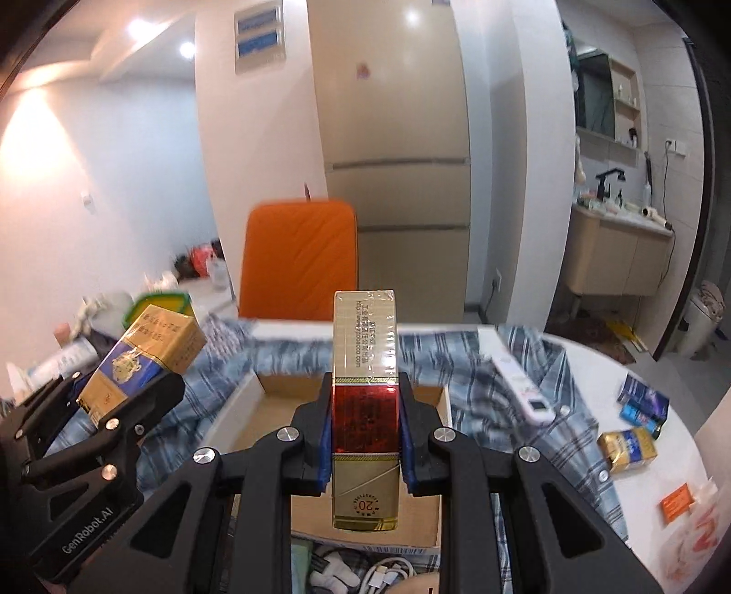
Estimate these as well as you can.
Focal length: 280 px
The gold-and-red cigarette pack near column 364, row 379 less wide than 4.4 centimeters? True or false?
true

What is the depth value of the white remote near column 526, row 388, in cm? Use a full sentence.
The camera is separated from the white remote near column 526, row 388 by 29.2 centimeters.

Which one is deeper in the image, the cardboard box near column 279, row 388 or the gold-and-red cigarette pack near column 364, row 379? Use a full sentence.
When the gold-and-red cigarette pack near column 364, row 379 and the cardboard box near column 279, row 388 are compared by camera distance, the farther is the cardboard box.

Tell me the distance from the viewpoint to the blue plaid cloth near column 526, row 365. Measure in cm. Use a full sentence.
In camera coordinates, the blue plaid cloth near column 526, row 365 has a depth of 34.9 centimeters.

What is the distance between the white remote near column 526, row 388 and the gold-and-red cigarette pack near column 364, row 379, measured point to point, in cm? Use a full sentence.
The white remote near column 526, row 388 and the gold-and-red cigarette pack near column 364, row 379 are 28.4 centimeters apart.

